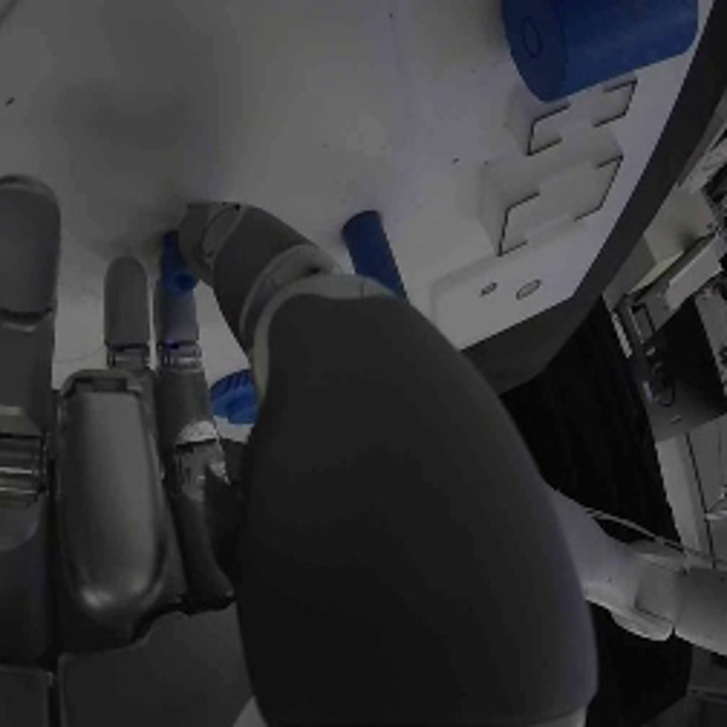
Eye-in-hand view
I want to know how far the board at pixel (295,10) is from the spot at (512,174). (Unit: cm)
Straight-line distance, the board at pixel (295,10) to the spot at (512,174): 11.4 cm.
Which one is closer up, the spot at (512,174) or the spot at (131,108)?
When the spot at (512,174) and the spot at (131,108) are compared by distance to the camera, the closer is the spot at (131,108).
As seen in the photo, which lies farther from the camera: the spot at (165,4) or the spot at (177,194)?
Of the spot at (165,4) and the spot at (177,194), the one farther from the camera is the spot at (177,194).
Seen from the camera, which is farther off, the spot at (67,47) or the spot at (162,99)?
From the camera's viewpoint, the farther of the spot at (67,47) and the spot at (162,99) is the spot at (162,99).
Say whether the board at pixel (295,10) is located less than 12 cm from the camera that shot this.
Yes
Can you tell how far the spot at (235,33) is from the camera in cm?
The distance from the camera to the spot at (235,33) is 7.2 cm.
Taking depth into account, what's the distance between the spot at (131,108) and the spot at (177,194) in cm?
In the real scene, the spot at (131,108) and the spot at (177,194) are separated by 3.0 cm, point to point.
